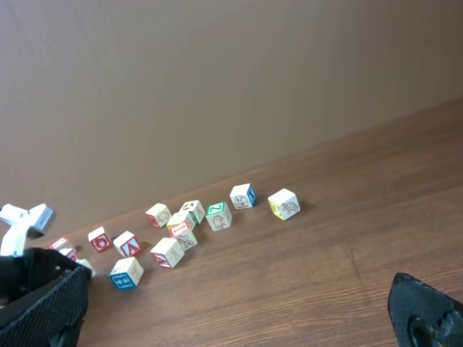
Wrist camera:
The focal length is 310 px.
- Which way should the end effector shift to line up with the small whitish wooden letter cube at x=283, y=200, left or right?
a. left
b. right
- b
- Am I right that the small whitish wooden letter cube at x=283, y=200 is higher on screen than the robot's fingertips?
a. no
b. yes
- b
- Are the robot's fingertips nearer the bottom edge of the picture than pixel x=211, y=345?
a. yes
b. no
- b
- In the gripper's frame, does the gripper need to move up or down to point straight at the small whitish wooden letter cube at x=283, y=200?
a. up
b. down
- b
